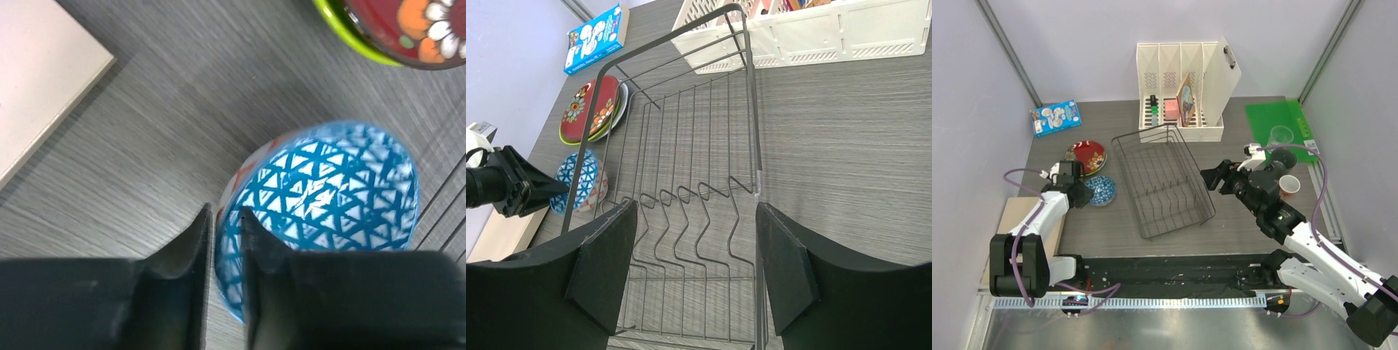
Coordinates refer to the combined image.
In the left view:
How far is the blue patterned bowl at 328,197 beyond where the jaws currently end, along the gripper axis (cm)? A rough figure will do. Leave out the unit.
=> 2
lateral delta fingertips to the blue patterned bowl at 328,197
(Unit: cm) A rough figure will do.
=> right 6
